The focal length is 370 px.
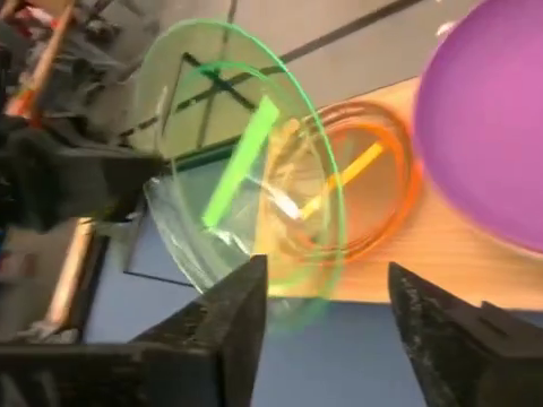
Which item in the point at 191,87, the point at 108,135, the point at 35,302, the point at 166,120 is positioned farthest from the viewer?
the point at 108,135

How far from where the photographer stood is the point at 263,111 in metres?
0.160

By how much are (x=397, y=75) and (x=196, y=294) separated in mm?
1291

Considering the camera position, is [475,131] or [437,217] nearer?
[475,131]

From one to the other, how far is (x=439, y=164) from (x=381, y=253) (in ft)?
0.296

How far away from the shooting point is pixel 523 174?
0.627ft

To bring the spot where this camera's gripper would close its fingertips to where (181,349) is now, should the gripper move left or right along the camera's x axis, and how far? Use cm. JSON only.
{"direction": "left", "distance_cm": 2.7}

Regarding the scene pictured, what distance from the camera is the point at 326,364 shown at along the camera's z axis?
334 millimetres

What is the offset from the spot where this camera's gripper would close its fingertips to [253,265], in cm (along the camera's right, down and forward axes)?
(-2.0, -0.3, -1.0)

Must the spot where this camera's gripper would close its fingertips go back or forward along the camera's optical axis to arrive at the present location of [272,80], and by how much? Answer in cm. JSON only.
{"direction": "forward", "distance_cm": 4.1}

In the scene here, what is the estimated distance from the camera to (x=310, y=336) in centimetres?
35.6

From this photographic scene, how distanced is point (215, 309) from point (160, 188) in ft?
0.606

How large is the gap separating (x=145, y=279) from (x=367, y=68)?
1.349 m

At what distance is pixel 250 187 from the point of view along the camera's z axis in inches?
7.04

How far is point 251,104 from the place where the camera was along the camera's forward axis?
0.167 m

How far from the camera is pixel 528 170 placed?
190 millimetres

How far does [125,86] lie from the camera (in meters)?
3.252

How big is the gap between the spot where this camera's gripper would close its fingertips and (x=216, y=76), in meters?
0.119

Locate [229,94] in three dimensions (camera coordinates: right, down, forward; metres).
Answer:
(-0.020, -0.053, 0.180)

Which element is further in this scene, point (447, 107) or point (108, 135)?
point (108, 135)

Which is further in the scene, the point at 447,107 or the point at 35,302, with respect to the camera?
the point at 35,302

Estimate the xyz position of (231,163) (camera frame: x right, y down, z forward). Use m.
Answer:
(-0.020, -0.021, 0.190)

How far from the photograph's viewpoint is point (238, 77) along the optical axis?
17.1 cm

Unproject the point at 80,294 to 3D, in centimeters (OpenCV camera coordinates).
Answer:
(-34.5, 16.5, 67.5)

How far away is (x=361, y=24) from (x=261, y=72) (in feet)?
5.758

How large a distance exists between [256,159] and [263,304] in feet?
0.295

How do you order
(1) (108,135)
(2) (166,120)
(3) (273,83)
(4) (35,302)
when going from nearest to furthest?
(3) (273,83)
(2) (166,120)
(4) (35,302)
(1) (108,135)
